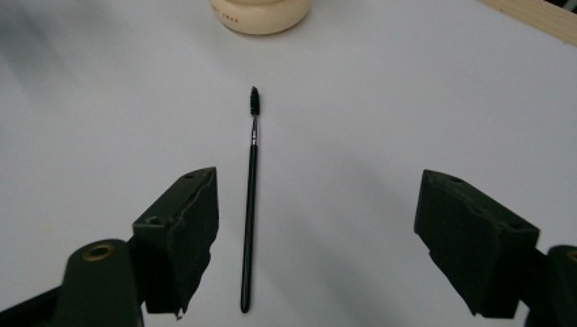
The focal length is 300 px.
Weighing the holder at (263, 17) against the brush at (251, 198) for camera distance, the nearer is the brush.
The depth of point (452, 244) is 3 inches.
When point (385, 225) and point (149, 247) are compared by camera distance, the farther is point (385, 225).
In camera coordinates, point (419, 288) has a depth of 7 inches.
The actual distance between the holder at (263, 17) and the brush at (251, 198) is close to 7 inches.
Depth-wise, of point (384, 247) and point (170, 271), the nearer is point (170, 271).
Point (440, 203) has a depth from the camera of 3 inches.
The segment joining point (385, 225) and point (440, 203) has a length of 5 inches.
